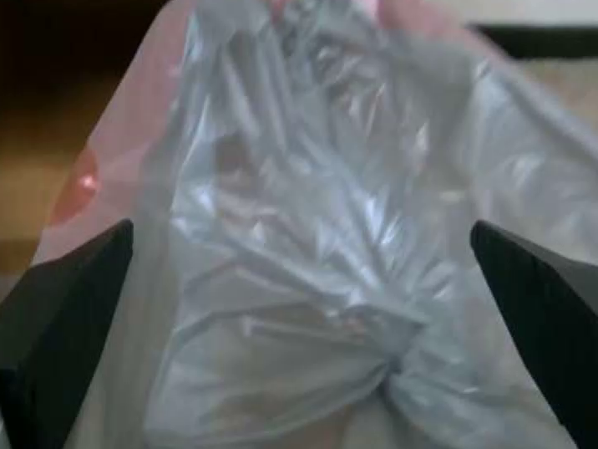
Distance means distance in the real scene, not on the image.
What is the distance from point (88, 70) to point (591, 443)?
22.31 inches

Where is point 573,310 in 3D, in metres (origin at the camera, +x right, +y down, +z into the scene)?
(0.057, 0.014, 0.091)

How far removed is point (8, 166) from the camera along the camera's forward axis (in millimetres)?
429

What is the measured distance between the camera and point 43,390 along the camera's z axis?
73 millimetres

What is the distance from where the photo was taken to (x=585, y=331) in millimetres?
87

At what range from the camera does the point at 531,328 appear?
10.4cm

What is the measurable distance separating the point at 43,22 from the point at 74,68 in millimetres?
97

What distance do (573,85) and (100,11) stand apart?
0.78 m

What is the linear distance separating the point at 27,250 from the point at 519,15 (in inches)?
29.68

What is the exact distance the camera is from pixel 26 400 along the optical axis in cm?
6.8

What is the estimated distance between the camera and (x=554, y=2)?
27.09 inches

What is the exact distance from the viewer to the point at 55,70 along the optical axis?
0.50m

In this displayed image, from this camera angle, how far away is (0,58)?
467 millimetres

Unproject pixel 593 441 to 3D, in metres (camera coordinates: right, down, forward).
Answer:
(0.057, 0.032, 0.085)

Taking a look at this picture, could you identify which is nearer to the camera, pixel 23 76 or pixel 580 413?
pixel 580 413

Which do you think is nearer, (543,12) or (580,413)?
(580,413)
